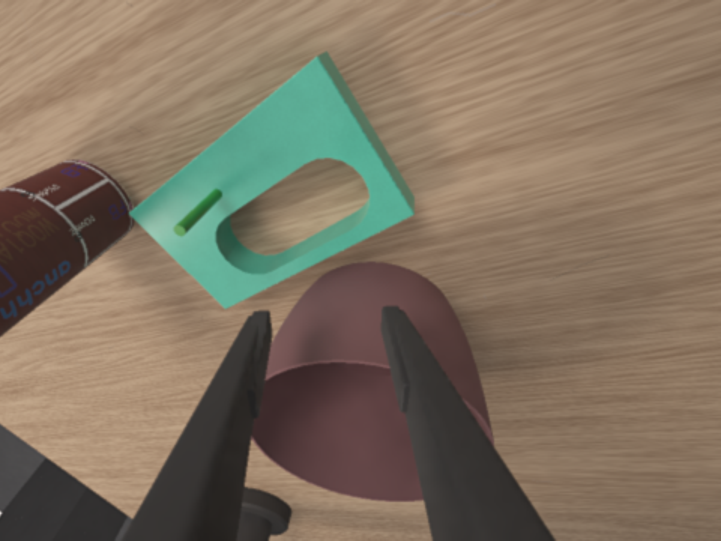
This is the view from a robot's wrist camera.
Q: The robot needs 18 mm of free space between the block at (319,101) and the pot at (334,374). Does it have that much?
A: No.
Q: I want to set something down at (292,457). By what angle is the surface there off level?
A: 90°.
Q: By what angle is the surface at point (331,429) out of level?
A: 85°.
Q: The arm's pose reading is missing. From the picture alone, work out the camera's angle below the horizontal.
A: 54°.
